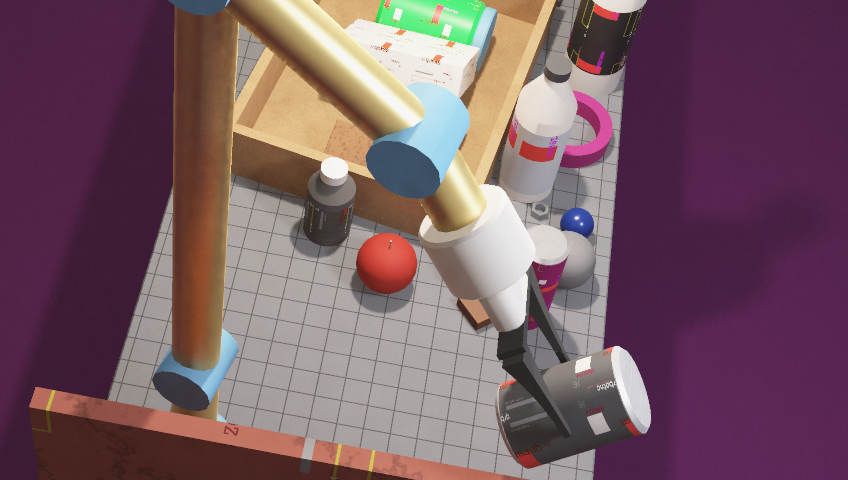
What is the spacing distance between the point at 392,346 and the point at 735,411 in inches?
42.72

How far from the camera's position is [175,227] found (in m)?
1.249

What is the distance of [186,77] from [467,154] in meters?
0.797

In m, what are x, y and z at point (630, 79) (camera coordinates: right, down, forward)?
(0.406, -0.316, 3.030)

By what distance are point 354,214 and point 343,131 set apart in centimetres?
9.9

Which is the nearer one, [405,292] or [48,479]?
[48,479]

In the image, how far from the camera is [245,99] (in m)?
1.770

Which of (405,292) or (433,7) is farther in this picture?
(433,7)

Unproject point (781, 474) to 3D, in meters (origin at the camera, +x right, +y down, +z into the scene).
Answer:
(0.589, 0.386, 2.537)

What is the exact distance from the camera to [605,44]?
187.3 centimetres

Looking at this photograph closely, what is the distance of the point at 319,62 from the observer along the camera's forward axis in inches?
41.64

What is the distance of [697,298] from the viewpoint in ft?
8.958

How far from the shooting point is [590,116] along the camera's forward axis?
191.3cm

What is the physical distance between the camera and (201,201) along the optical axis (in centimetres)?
120.4

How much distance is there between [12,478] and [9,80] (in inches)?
32.11

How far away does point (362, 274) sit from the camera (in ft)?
5.559

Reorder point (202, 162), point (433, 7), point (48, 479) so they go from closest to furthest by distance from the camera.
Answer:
point (202, 162), point (48, 479), point (433, 7)
